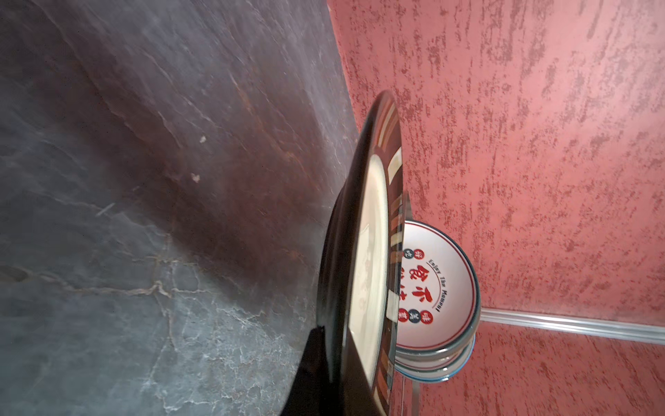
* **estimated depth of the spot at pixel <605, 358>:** 70 centimeters.
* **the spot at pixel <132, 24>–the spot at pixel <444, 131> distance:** 52 centimeters.
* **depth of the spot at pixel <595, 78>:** 38 centimeters.
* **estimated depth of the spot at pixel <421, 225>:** 41 centimeters.
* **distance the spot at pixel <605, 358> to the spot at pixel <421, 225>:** 83 centimeters.
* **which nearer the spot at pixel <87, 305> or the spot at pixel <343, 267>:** The spot at pixel <343, 267>.
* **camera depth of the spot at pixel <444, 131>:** 51 centimeters.
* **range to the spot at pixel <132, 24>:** 14 centimeters.
